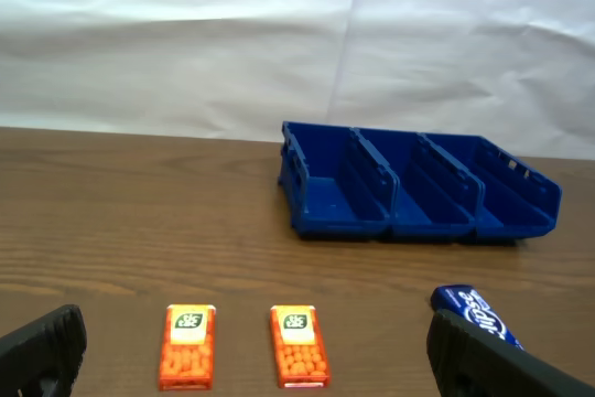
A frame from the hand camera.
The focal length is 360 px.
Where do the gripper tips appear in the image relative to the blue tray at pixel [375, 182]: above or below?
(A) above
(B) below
(B)
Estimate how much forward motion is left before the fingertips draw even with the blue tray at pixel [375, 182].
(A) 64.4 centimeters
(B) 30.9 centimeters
(B)
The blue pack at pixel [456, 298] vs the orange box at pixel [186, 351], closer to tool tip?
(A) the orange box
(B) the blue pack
(A)
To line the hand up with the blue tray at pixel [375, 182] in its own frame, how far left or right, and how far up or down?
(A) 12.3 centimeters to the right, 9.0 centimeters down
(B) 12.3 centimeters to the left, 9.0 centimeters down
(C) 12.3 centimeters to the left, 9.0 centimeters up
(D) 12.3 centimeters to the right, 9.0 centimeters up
(A)
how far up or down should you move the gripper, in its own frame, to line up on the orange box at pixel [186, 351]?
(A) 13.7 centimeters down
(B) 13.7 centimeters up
(A)
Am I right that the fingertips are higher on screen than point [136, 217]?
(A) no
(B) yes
(A)
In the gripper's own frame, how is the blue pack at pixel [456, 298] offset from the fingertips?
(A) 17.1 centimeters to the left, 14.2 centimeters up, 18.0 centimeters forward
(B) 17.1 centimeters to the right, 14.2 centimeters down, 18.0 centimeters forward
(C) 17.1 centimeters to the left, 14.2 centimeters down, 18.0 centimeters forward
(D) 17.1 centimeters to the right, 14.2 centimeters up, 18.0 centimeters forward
(B)
